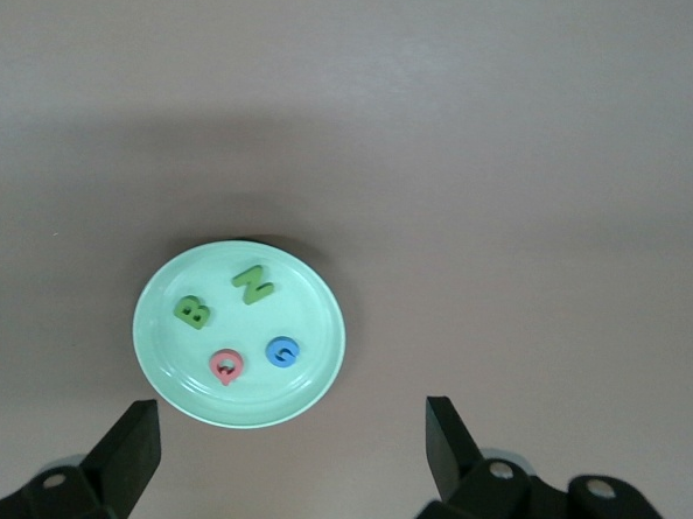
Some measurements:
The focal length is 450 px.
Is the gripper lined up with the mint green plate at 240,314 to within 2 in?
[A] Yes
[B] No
[B]
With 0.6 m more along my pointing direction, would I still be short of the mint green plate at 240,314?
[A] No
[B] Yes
[A]
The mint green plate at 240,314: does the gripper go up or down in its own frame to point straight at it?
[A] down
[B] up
[A]
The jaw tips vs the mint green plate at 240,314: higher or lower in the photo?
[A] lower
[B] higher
[A]
